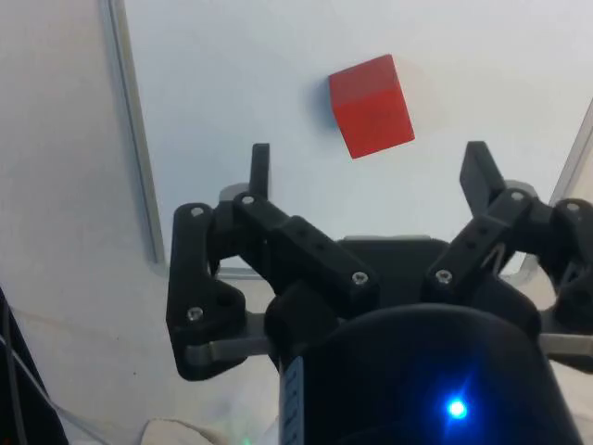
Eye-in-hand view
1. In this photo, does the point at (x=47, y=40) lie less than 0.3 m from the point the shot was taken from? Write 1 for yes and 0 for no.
0
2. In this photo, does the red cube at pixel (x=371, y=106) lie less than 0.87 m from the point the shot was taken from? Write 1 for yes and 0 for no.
1
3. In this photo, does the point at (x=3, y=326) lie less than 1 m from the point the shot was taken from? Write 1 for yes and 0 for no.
1
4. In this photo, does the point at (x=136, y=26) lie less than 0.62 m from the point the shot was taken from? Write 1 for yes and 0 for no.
1
